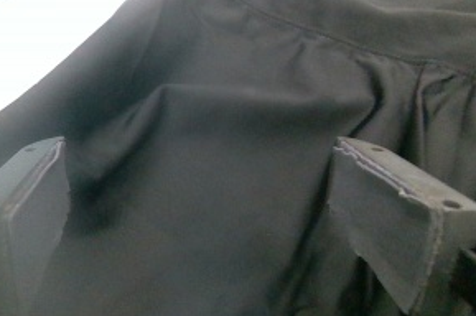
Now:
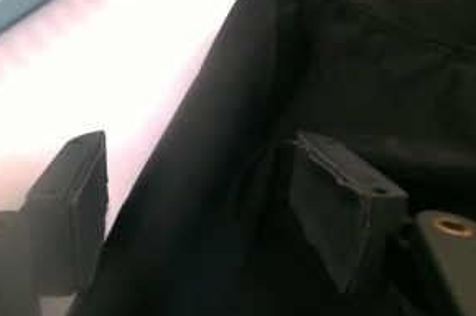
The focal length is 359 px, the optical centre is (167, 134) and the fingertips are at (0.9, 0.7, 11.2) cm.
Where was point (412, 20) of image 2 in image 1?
[278, 10]
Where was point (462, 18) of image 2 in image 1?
[312, 8]
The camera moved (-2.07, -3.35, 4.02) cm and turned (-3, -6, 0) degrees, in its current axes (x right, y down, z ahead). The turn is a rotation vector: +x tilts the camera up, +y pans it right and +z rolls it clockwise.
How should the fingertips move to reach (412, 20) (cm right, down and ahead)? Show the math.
In image 1: (278, 10)
Lens distortion: small
Corrected for the turn = (278, 10) rotated by (3, 6, 0) degrees = (324, -17)
Shift in x = 324 - 412 = -88 px
Pixels from centre = 324 - 167 = 157 px
Depth = (focal length · move right - pixels from centre · move ahead) / shift = (359 · (-2.07) - 157 · 4.02) / (-88) = (-743.13 - 631.14) / (-88) = -1374.27 / (-88) = 15.6 cm
Right of the camera ≈ 10.8 cm
Down from the camera ≈ -5.0 cm
From the fingertips = (right, down, depth) - fingertips = (10.8, -5.0, 15.6) - (0.9, 0.7, 11.2) = (9.9, -5.7, 4.4) cm
Between the fingers? no
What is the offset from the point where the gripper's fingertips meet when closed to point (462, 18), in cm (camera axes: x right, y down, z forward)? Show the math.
In image 1: (312, 8)
Lens distortion: small
Corrected for the turn = (312, 8) rotated by (3, 6, 0) degrees = (361, -21)
Shift in x = 361 - 462 = -101 px
Pixels from centre = 361 - 167 = 194 px
Depth = (focal length · move right - pixels from centre · move ahead) / shift = (359 · (-2.07) - 194 · 4.02) / (-101) = (-743.13 - 779.88) / (-101) = -1523.01 / (-101) = 15.1 cm
Right of the camera = (x - centre x) · depth / focal length = (462 - 167) · 15.1 / 359 = 12.4 cm
Down from the camera = (y - centre y) · depth / focal length = (18 - 134) · 15.1 / 359 = -4.9 cm
From the fingertips = (right, down, depth) - fingertips = (12.4, -4.9, 15.1) - (0.9, 0.7, 11.2) = (11.5, -5.6, 3.9) cm
Between the fingers? no
